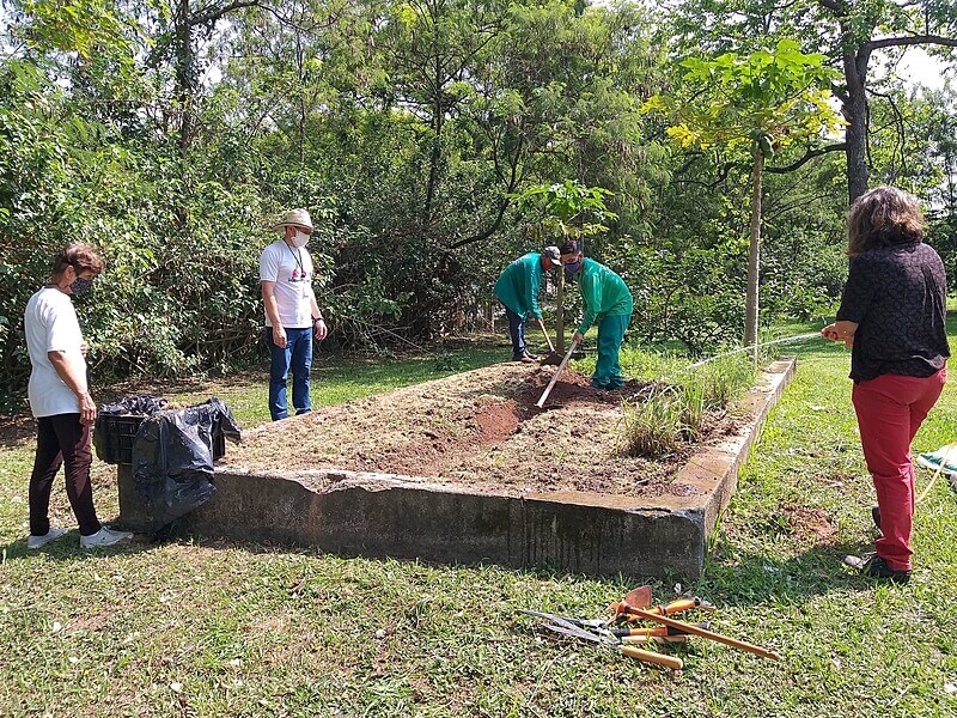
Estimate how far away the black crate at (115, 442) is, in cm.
405.9
